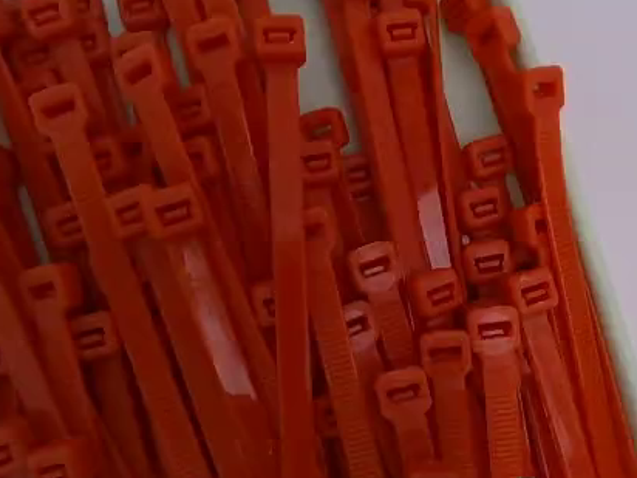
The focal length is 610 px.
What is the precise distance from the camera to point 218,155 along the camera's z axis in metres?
0.12

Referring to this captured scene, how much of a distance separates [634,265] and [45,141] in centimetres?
12.6

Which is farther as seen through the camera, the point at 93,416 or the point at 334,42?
the point at 334,42

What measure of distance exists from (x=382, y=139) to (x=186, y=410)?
63 mm

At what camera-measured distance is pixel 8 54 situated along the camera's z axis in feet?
0.41

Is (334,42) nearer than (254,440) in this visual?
No

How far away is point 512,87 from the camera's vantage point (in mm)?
118

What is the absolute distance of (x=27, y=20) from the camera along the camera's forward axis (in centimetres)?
12.1

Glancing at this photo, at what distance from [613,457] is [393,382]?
51 mm

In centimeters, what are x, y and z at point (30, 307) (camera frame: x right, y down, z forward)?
(-5.1, 1.2, 11.0)

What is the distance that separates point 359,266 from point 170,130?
0.04 metres

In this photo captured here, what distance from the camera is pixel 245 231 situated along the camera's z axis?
11.4 centimetres

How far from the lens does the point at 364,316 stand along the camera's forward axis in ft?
0.37

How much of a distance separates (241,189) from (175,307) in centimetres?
2.5

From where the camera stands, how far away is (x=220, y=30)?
0.376 ft

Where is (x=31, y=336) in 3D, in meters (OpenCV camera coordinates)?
(-0.051, 0.017, 0.110)

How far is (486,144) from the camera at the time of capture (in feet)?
0.41

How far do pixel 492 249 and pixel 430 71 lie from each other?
0.04m

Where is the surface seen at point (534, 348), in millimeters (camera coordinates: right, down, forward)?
(42, 21, 113)

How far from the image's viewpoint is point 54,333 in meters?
0.11
